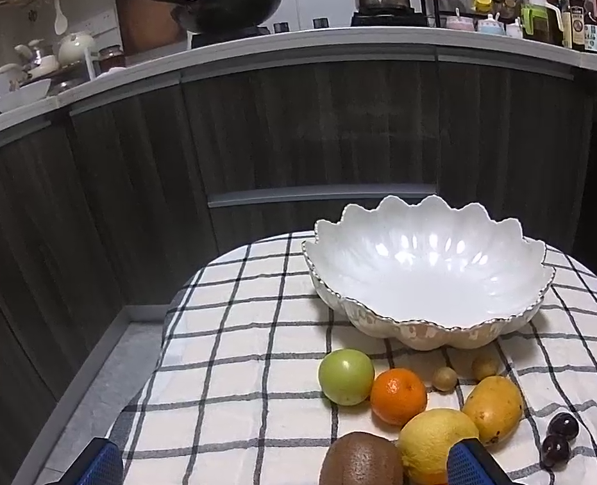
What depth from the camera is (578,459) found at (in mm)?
226

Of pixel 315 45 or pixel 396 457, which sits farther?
pixel 315 45

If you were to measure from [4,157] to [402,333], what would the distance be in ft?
3.075

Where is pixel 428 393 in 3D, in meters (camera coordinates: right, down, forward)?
(0.119, 0.132, 0.324)

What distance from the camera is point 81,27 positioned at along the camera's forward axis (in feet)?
4.242

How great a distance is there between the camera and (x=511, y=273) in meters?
0.436

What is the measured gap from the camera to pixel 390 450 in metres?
0.227

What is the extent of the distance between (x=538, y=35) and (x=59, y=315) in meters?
1.537

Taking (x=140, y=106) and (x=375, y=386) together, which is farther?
(x=140, y=106)

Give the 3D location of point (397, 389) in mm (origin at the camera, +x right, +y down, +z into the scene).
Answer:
(80, 113, 288)

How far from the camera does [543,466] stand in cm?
23.2

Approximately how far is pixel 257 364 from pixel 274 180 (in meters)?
0.676

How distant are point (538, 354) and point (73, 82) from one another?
157.7 cm

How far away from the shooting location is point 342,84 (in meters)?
0.862

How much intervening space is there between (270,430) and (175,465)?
0.287ft

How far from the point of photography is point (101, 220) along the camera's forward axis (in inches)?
42.92

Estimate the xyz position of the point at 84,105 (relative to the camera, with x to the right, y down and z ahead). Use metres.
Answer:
(-0.564, -0.405, 0.923)

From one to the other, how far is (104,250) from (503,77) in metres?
1.216

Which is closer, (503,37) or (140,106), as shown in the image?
(503,37)

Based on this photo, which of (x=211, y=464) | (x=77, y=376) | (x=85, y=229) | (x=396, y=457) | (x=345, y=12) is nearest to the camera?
(x=396, y=457)

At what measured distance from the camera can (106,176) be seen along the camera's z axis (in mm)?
1024

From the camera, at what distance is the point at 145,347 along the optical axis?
116.6cm

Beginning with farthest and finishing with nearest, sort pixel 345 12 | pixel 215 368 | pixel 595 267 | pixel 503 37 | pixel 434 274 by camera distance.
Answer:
pixel 345 12 → pixel 595 267 → pixel 503 37 → pixel 434 274 → pixel 215 368
